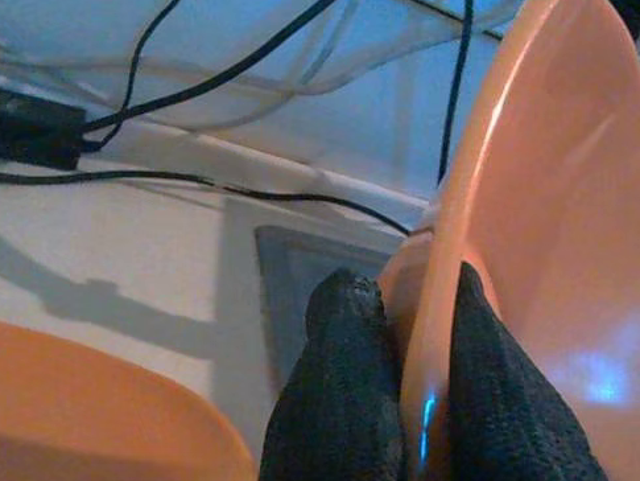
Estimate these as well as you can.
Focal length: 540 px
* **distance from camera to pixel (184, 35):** 405 millimeters
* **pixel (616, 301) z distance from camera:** 186 millimeters
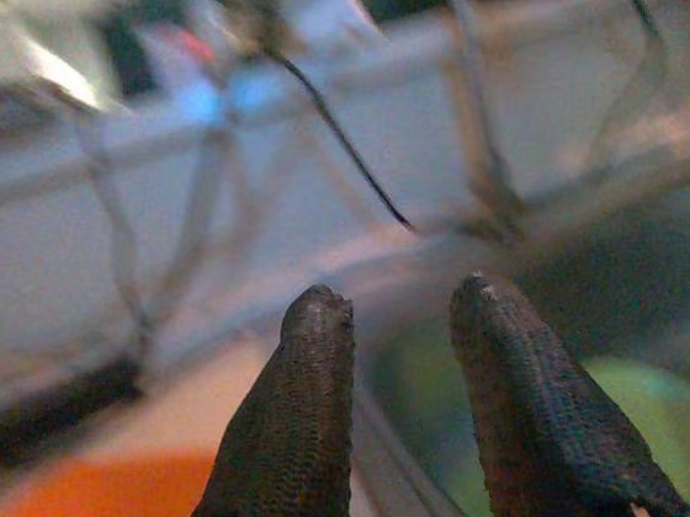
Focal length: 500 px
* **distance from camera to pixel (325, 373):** 72 millimeters
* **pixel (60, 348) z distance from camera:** 468 millimeters
